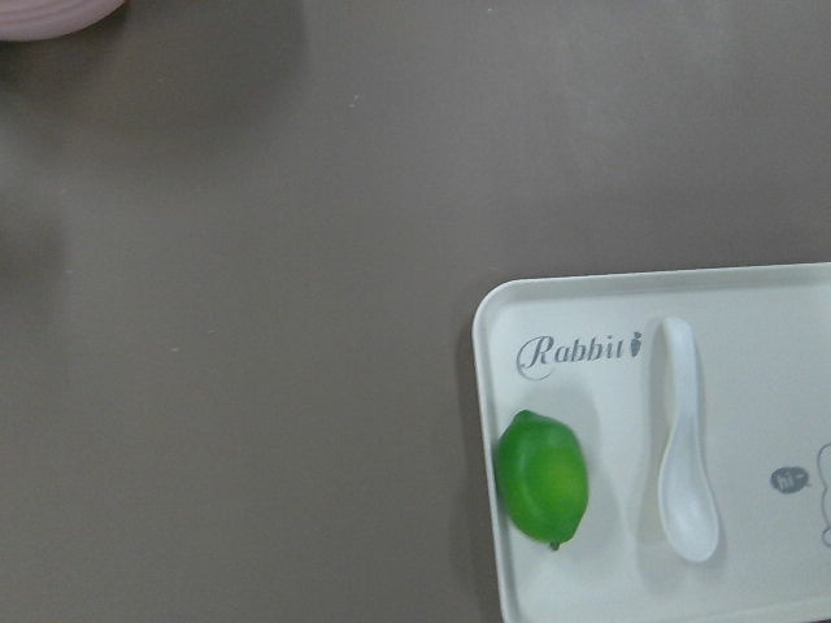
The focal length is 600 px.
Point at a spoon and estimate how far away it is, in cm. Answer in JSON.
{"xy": [684, 493], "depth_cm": 37.2}
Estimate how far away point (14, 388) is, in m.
0.33
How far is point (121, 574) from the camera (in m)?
0.32
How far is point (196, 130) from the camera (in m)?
0.39
